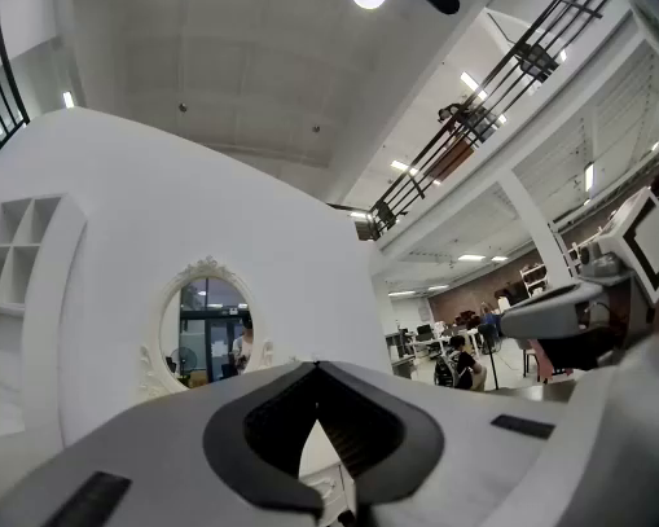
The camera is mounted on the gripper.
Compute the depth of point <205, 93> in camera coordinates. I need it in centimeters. Around 279.9 cm.
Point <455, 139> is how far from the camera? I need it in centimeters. 267.3 cm or so.
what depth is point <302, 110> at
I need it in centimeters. 370.7 cm from the camera.
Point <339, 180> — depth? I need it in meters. It's about 5.254 m away.
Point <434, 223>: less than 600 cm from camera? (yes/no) Yes
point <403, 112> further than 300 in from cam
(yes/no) No
